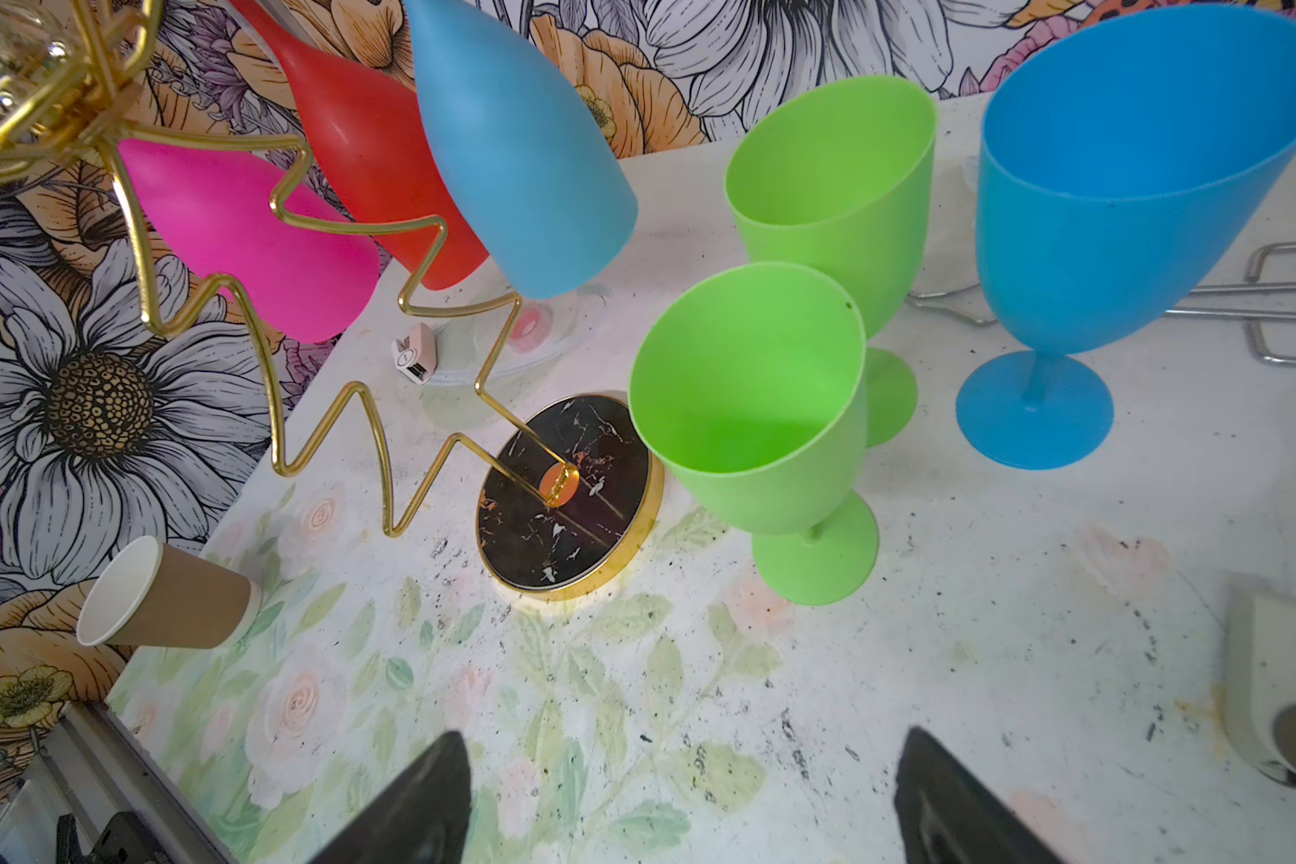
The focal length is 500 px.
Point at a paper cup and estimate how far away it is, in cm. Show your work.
Location: (168, 600)
Edges: (168, 645), (169, 545)
Span in pixels = √((169 − 168)² + (645 − 545)²) = 100 px
True span ≈ 8.0 cm
Depth = focal length × true span / span in pixels = 500 × 8.0 / 100 = 40.0 cm
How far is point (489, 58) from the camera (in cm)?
20.3
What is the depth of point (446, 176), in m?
0.23
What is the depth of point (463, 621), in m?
0.38
